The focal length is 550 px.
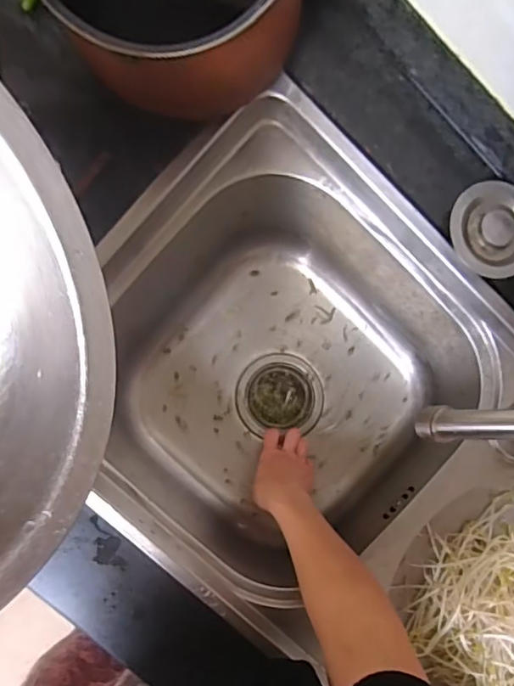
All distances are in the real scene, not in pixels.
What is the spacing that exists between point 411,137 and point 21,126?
1.155ft

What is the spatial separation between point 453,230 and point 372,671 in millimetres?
384

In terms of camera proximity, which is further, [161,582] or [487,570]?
[487,570]

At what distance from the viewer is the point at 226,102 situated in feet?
1.716

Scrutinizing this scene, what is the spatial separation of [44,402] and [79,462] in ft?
0.163

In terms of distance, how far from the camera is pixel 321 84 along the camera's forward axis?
21.99 inches

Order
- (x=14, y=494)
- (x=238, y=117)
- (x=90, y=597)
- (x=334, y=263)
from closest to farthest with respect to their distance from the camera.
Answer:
(x=14, y=494) < (x=90, y=597) < (x=238, y=117) < (x=334, y=263)

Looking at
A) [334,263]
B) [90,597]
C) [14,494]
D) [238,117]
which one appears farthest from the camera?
[334,263]

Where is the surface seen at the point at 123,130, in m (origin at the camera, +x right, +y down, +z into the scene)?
(-0.113, -0.171, 0.571)

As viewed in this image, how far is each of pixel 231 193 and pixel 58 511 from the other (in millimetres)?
386

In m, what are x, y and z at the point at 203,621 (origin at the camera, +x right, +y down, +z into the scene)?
(-0.052, 0.269, 0.484)

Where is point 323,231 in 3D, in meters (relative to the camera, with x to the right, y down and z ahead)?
(0.078, -0.108, 0.655)

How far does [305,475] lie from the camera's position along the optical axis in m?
0.614

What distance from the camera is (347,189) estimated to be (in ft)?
1.837

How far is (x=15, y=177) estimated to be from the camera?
33.0 centimetres

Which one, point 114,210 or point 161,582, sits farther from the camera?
point 114,210

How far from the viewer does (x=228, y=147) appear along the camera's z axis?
0.561 m

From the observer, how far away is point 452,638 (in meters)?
0.589

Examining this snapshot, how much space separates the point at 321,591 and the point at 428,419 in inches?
7.78

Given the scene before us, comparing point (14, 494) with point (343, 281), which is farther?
point (343, 281)

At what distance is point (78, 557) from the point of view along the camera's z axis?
1.644ft

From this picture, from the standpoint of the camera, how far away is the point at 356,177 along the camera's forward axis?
552 millimetres

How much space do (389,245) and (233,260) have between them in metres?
0.207
